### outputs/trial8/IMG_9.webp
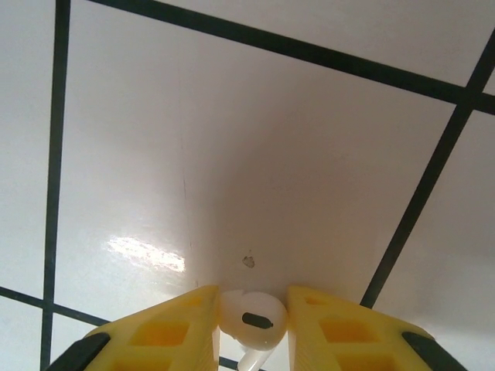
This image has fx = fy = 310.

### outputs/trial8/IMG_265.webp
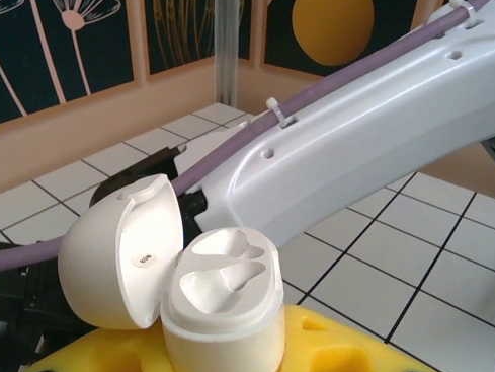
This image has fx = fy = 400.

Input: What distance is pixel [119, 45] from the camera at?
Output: 0.744 m
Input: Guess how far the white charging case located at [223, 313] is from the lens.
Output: 0.061 m
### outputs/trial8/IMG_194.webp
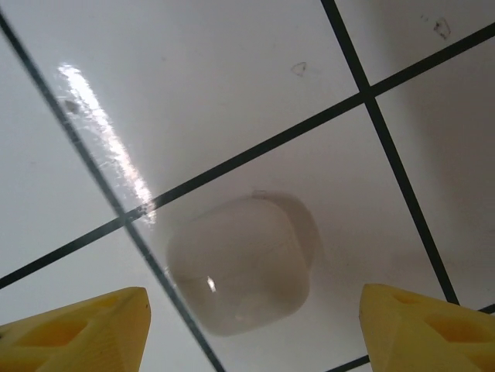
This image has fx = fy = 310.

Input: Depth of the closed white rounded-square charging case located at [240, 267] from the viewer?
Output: 0.102 m
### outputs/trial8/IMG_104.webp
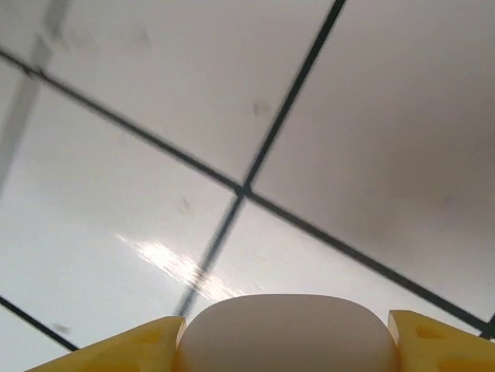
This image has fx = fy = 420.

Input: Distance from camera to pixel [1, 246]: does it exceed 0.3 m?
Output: no
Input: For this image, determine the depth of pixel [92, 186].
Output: 0.175 m
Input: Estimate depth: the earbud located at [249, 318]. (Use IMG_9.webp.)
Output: 0.084 m
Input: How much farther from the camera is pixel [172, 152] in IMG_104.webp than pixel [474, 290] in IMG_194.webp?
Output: 0.043 m
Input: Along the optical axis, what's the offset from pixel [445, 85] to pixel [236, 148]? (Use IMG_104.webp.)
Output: 0.023 m
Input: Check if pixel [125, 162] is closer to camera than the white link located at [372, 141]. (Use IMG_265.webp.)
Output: no
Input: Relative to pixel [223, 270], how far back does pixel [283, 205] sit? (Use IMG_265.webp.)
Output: 0.116 m
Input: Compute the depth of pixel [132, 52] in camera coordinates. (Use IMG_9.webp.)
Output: 0.076 m
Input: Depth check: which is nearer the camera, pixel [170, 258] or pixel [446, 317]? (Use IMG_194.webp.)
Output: pixel [446, 317]
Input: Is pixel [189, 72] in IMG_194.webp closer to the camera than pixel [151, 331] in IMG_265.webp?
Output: no
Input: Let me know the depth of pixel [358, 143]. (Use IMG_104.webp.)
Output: 0.143 m
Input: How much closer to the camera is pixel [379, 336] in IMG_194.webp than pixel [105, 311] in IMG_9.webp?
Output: 0.024 m
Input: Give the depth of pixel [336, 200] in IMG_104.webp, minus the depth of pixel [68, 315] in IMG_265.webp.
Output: -0.039 m
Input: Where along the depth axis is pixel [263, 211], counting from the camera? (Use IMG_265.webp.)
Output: 0.185 m
